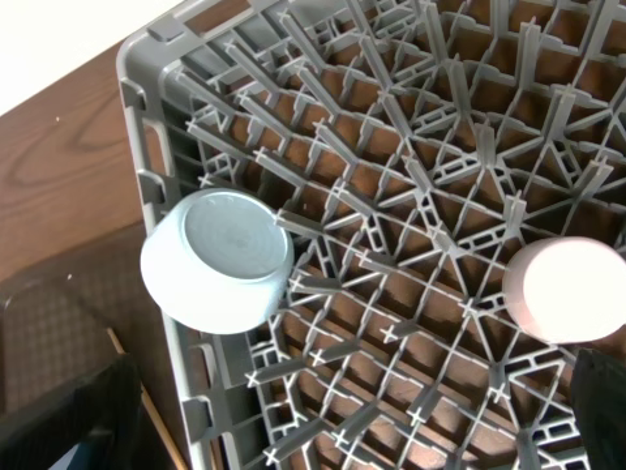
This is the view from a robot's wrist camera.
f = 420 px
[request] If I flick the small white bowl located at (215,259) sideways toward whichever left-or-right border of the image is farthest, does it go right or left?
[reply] Right
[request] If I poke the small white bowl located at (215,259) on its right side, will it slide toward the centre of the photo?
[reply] No
